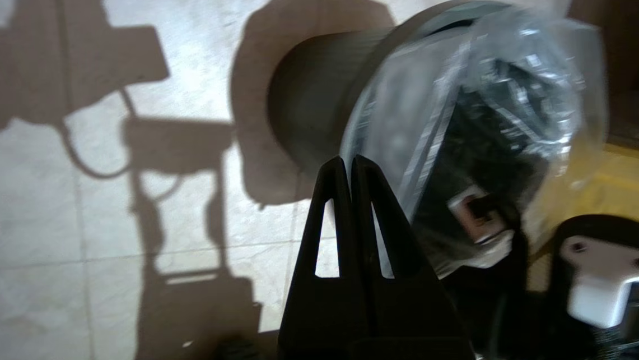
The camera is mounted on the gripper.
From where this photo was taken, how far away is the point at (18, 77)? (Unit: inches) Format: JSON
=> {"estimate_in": 15.9}
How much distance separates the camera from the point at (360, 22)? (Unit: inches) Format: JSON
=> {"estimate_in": 21.8}
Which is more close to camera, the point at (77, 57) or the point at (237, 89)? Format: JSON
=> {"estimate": "point at (77, 57)"}
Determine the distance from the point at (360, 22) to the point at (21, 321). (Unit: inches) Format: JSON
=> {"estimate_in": 25.3}
